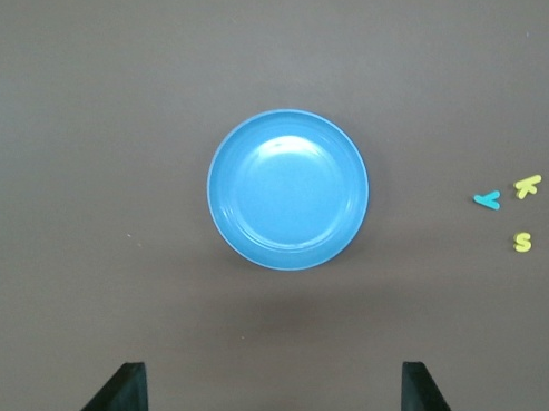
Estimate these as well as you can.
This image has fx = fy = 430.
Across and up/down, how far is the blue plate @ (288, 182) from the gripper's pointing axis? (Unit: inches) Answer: 0.3 to the left, 2.4 up
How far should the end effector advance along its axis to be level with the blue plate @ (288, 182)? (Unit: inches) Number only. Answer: 15.2
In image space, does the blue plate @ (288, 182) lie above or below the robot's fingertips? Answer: above
